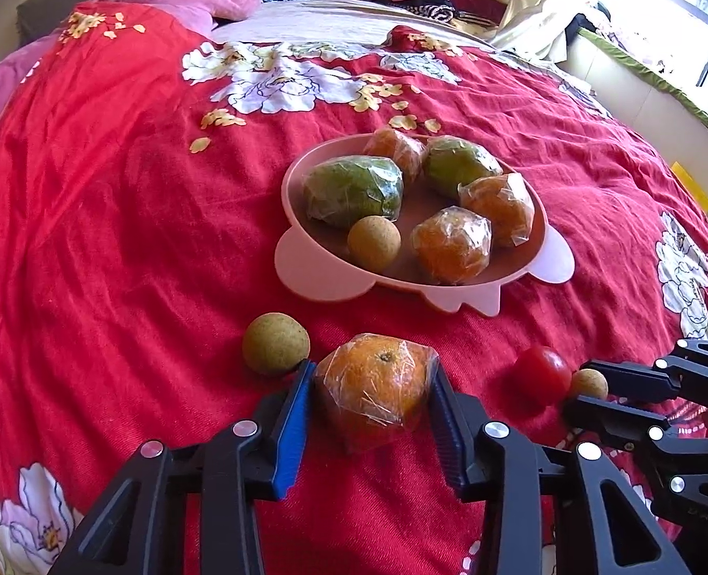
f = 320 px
Who's farther from the camera here, the surface at 339,533 or the bed near 109,251?
bed near 109,251

Which has the larger distance to the camera, the surface at 480,382 or the surface at 437,537?
surface at 480,382

At what distance from the camera does the surface at 578,194 appear, in centimetres? Leave out the unit.
20.2

Is it the surface at 118,359 or the surface at 642,314 that's farther from the camera?
surface at 642,314

What's the spatial distance between the surface at 480,382 and the bed near 109,251, in centimetres? Leave out the unit.
21.2

Can you tell if the surface at 186,301 is more than 20 centimetres away from the camera?
No.

Estimate how far the surface at 578,194 lies from the surface at 437,537 in the physical scene. (in centimetres) Leave out the unit.
25.2

